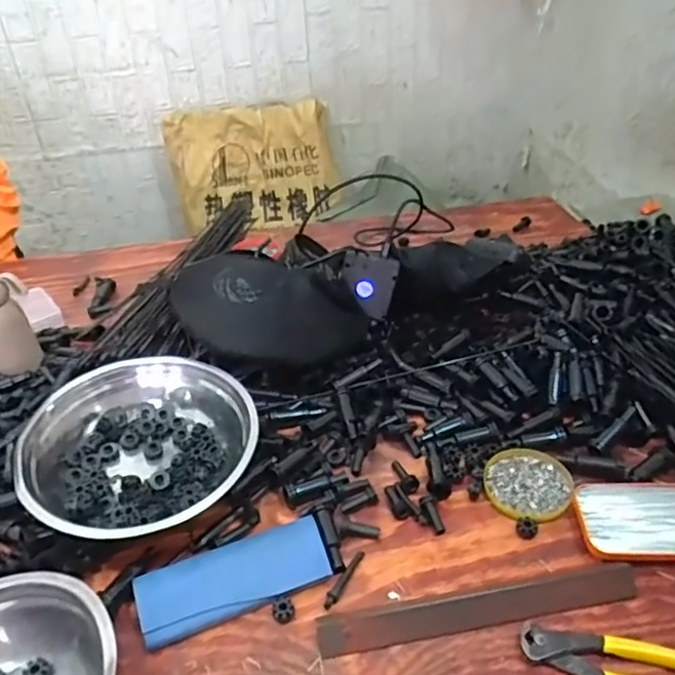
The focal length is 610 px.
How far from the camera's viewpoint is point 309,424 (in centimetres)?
68.4

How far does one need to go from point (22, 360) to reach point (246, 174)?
1.064 m

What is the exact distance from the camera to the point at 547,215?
115.2 cm

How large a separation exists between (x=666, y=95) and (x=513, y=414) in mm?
872

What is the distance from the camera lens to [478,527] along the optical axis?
1.881 feet

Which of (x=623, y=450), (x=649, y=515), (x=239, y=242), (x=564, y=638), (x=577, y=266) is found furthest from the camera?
(x=239, y=242)

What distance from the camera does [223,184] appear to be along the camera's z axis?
1.720m

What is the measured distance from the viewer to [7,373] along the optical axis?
2.502 feet

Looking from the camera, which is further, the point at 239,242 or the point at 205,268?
the point at 239,242

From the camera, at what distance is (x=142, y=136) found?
5.933 feet

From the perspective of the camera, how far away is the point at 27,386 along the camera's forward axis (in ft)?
2.454

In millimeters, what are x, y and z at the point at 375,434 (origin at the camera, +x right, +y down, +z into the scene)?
(42, 107, 669)

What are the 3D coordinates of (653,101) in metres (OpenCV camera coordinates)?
(0.632, -0.473, 1.210)

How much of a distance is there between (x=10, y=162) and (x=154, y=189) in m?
0.413

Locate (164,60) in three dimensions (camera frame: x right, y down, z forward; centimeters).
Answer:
(-48.9, -78.5, 171.1)

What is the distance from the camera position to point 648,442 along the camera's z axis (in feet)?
2.118

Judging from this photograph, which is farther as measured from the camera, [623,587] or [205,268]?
[205,268]

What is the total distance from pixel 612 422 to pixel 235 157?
134.4 centimetres

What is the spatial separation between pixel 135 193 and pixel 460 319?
1.401 meters

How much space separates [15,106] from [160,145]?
39.9cm

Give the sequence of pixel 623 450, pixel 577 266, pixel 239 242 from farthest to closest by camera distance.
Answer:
pixel 239 242
pixel 577 266
pixel 623 450

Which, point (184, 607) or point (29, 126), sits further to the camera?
point (29, 126)

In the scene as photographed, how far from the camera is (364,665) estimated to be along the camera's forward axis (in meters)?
0.477
